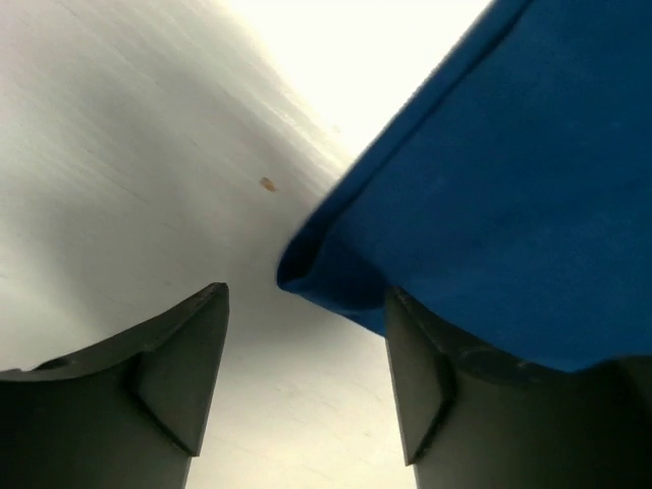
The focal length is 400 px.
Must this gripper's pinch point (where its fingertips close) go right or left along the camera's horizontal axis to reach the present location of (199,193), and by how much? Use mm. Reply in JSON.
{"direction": "left", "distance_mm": 35}

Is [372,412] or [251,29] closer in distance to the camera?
[251,29]

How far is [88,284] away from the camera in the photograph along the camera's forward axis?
0.147 m

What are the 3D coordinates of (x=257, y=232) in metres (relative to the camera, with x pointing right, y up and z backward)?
(-0.022, 0.006, -0.147)

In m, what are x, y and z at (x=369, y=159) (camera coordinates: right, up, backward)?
(0.018, 0.031, -0.139)

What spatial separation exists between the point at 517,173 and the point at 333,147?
0.070 m

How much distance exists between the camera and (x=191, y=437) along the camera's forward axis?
0.363 feet

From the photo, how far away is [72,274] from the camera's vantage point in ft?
0.471

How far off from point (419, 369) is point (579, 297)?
13.1cm

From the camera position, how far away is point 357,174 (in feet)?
0.465

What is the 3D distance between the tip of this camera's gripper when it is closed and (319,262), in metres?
0.014

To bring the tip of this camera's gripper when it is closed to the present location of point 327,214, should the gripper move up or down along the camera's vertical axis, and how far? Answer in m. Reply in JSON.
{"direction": "up", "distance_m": 0.029}

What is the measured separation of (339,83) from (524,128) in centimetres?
6.8

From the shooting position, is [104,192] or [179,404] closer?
[179,404]

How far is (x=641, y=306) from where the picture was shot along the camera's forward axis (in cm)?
19.2

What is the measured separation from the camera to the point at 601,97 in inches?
5.43

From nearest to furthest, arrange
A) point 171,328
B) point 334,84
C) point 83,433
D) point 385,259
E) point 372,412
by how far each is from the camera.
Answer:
point 83,433 → point 171,328 → point 334,84 → point 385,259 → point 372,412

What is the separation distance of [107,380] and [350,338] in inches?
4.81

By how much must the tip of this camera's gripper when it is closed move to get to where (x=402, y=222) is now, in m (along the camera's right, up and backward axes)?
(0.037, 0.026, -0.002)

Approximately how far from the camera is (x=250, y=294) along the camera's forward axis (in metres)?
0.159

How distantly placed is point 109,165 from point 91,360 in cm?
7.3

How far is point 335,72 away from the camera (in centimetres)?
12.5

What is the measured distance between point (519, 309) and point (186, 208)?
0.150 m

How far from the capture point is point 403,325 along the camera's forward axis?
114mm

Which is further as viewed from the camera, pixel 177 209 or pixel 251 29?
pixel 177 209

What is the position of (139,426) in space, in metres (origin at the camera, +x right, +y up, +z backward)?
(-0.036, -0.036, -0.080)

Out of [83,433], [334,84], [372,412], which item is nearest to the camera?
[83,433]
